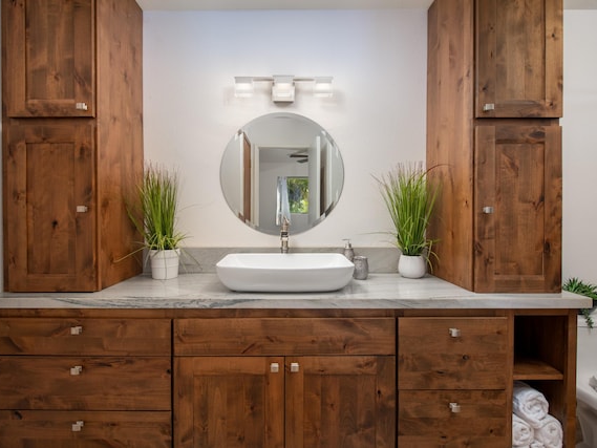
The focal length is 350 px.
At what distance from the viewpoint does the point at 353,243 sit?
6.97 feet

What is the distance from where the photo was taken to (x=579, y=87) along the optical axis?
2.12 m

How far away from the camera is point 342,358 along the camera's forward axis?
1.48 meters

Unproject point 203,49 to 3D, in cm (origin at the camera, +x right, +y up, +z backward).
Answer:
(-56, 102, -206)

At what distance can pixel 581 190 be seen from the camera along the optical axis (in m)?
2.13

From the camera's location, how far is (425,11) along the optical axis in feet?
6.88

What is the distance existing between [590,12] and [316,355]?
250 centimetres

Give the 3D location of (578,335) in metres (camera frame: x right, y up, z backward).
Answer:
(1.47, -0.58, -1.91)

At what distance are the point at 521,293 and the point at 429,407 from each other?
0.64 metres

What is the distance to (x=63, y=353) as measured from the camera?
144 centimetres

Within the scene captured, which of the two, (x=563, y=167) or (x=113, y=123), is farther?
(x=563, y=167)

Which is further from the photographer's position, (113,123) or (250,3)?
(250,3)

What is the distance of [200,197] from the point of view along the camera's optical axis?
2.09 m

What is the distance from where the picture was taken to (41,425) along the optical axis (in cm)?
144

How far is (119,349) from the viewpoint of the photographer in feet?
4.74

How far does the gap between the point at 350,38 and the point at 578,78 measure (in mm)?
1345

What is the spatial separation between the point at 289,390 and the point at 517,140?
1.46m

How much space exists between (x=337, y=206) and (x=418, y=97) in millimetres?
797

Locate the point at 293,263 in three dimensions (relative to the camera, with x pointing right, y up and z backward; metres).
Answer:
(-0.03, -0.22, -1.93)

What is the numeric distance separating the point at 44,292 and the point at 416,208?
183cm
